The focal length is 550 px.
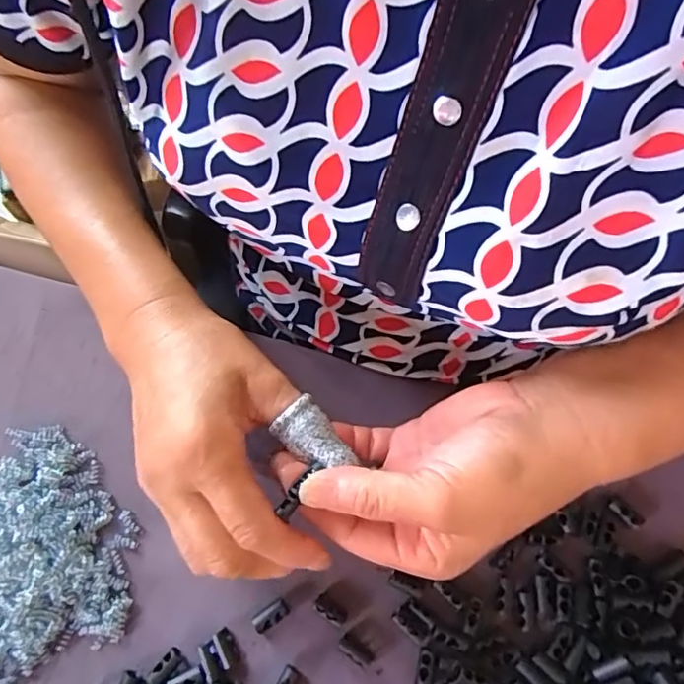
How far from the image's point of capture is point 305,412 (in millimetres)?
248

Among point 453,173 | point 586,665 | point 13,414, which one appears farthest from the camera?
point 13,414

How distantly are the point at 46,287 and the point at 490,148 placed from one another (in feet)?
0.959

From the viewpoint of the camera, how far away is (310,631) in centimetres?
28.8

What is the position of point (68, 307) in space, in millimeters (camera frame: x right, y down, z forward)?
(-177, -23, 347)

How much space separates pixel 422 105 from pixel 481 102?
2.1 cm

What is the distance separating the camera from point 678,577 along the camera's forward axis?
0.291 metres

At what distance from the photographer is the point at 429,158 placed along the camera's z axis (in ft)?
0.683

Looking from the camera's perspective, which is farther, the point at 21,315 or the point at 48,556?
the point at 21,315

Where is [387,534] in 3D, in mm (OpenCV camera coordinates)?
(20, 86, 248)

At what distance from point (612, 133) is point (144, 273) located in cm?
21.1

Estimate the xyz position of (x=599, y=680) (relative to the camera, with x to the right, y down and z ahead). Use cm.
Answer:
(12.3, 16.2, 27.2)

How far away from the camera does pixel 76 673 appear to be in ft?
0.930

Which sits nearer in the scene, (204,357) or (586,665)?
(204,357)

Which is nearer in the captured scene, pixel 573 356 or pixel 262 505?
pixel 262 505

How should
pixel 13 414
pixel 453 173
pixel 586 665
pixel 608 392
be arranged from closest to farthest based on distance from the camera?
1. pixel 453 173
2. pixel 608 392
3. pixel 586 665
4. pixel 13 414

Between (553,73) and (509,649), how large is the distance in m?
0.261

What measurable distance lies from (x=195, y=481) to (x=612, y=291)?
7.03 inches

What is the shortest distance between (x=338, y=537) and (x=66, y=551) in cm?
15.3

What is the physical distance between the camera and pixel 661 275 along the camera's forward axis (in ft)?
0.669

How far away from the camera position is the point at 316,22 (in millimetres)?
197

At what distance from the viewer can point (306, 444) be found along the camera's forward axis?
245mm

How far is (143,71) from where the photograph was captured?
237 mm
